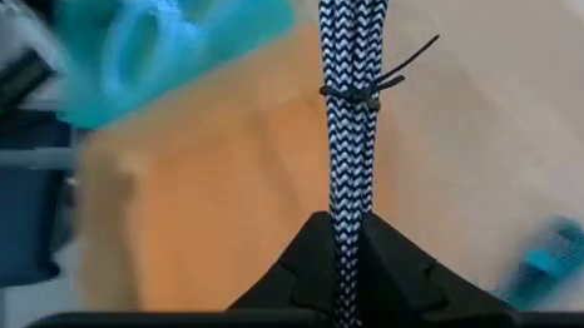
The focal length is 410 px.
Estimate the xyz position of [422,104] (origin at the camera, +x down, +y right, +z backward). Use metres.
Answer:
(-0.044, 0.097, -0.299)

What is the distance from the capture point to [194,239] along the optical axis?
0.369m

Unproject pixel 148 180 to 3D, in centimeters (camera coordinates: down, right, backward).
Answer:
(1.7, -14.6, -41.7)

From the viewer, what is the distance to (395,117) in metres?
0.307

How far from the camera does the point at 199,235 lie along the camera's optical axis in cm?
36.7

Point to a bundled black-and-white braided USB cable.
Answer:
(351, 68)

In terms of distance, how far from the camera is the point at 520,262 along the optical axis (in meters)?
0.243

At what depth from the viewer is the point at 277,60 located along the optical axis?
14.85 inches

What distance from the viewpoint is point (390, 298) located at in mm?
68

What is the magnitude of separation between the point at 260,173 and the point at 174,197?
9.8cm

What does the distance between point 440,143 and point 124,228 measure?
27.8 cm

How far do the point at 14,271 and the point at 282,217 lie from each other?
0.950 meters

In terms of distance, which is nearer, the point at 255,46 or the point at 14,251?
the point at 255,46

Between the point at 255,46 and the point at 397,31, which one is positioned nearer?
the point at 397,31

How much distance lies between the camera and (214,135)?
0.390 metres

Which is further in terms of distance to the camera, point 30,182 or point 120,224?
point 30,182

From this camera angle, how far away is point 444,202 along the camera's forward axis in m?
0.274

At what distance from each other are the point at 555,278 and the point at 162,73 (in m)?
0.343
